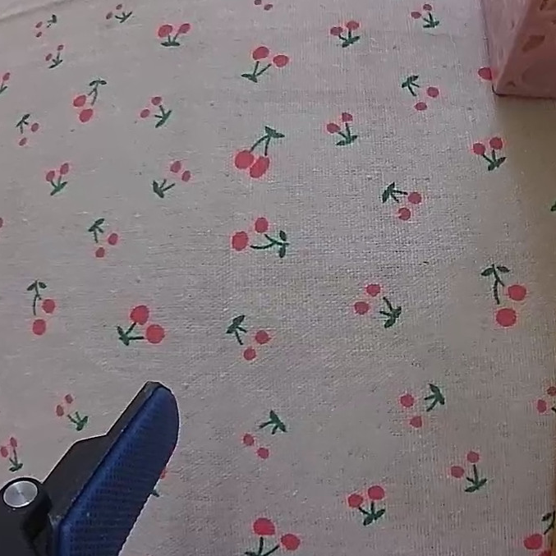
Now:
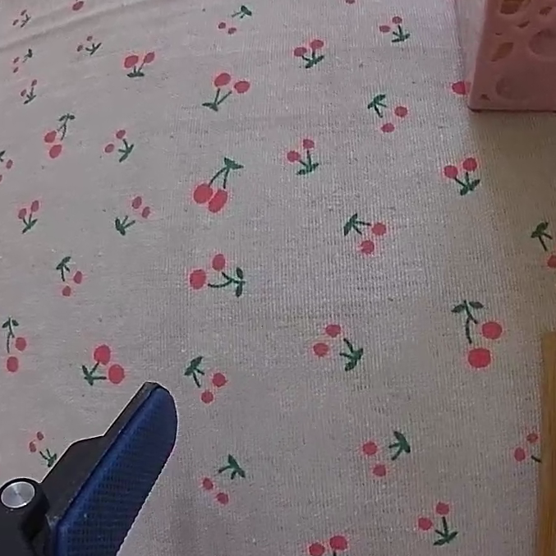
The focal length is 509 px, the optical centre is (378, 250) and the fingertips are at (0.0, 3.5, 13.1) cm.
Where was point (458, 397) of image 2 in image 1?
[487, 353]
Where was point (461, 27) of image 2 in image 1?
[488, 18]
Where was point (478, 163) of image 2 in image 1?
[503, 143]
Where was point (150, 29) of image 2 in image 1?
[183, 0]
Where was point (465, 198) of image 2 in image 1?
[492, 173]
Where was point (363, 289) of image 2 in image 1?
[401, 252]
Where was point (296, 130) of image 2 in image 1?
[335, 104]
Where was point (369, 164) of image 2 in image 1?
[405, 139]
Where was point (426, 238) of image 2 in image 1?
[458, 208]
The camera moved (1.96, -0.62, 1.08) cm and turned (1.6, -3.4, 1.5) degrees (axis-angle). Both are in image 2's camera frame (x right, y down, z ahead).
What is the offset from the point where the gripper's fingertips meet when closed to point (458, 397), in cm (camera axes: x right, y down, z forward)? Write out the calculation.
Match in image 1: (487, 353)
Lens distortion: small
With the camera's turn undone = (487, 353) rotated by (-1.6, 3.4, -1.5) degrees = (523, 366)
Shift in x = 523 − 458 = 65 px
Pixels from centre = 523 − 378 = 145 px
Depth = (focal length × move right − pixels from centre × move ahead) / shift = (509 × 1.96 − 145 × 1.08) / 65 = (997.64 − 156.6) / 65 = 841.04 / 65 = 12.9 cm
Right of the camera ≈ 2.1 cm
Down from the camera ≈ 3.9 cm
From the fingertips = (right, down, depth) − fingertips = (2.1, 3.9, 12.9) − (0.0, 3.5, 13.1) = (2.1, 0.4, -0.2) cm
If I closed now, would that point be between the fingertips? maybe
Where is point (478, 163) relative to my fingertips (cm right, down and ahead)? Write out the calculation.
Match in image 1: (503, 143)
Lens distortion: small
With the camera's turn undone = (503, 143) rotated by (-1.6, 3.4, -1.5) degrees = (532, 152)
Shift in x = 532 − 478 = 54 px
Pixels from centre = 532 − 378 = 154 px
Depth = (focal length × move right − pixels from centre × move ahead) / shift = (509 × 1.96 − 154 × 1.08) / 54 = (997.64 − 166.32) / 54 = 831.32 / 54 = 15.4 cm
Right of the camera = (x − centre x) × depth / focal length = (478 − 378) × 15.4 / 509 = 3.0 cm
Down from the camera = (y − centre y) × depth / focal length = (163 − 250) × 15.4 / 509 = -2.6 cm
From the fingertips = (right, down, depth) − fingertips = (3.0, -2.6, 15.4) − (0.0, 3.5, 13.1) = (3.0, -6.1, 2.3) cm
If I closed now, would that point be between the fingertips? no
